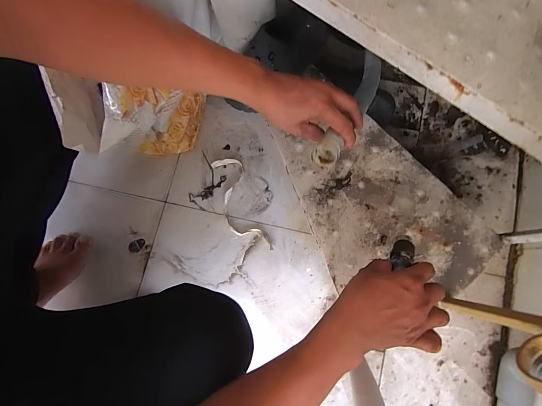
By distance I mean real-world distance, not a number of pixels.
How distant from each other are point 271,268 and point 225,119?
0.331m

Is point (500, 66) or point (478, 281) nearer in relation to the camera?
point (500, 66)

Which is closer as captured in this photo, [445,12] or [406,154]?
[445,12]

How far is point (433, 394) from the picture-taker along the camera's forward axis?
1.790ft

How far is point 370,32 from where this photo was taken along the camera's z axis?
1.054 ft

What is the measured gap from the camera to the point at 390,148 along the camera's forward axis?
0.510m

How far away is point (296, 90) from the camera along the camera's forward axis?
365 millimetres

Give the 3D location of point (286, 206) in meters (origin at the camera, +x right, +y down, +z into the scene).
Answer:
(0.033, 0.008, 0.627)

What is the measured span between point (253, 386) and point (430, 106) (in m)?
0.636

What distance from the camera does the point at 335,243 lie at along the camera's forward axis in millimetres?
490

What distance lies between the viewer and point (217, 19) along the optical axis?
0.490 meters

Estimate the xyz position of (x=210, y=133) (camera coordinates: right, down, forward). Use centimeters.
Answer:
(-12.6, -14.9, 66.3)

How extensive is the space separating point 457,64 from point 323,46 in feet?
1.006

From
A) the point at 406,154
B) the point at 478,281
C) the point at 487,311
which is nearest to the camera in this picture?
the point at 487,311

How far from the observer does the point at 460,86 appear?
11.91 inches

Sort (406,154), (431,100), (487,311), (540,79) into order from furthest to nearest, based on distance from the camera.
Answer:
(431,100), (406,154), (487,311), (540,79)

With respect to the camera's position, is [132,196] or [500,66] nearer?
[500,66]

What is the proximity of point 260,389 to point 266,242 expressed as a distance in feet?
1.136

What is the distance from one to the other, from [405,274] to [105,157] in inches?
25.05

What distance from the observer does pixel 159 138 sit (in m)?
0.593

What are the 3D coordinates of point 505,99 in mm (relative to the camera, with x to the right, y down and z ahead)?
(242, -107, 293)

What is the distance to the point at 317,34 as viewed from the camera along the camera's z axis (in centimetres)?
54.0

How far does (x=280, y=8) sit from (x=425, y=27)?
10.99 inches
